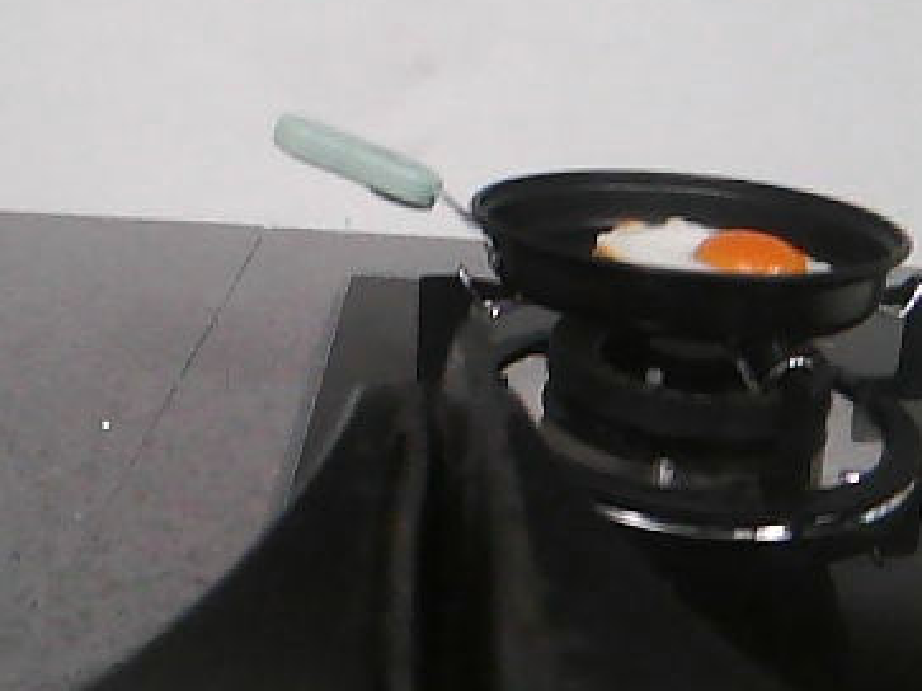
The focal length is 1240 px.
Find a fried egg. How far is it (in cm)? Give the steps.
Location: (676, 245)
Opposite edges: (595, 240), (798, 251)
Size in pixels = sqrt((798 - 595)**2 + (251 - 240)**2) = 203 px
Real size ~ 7.7 cm
Depth = focal length * real size / size in pixels = 1240 * 7.7 / 203 = 47.0 cm
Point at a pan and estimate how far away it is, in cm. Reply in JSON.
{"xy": [646, 298], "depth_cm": 40.1}
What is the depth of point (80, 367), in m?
0.54
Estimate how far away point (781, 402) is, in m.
0.41
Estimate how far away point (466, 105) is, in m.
0.75
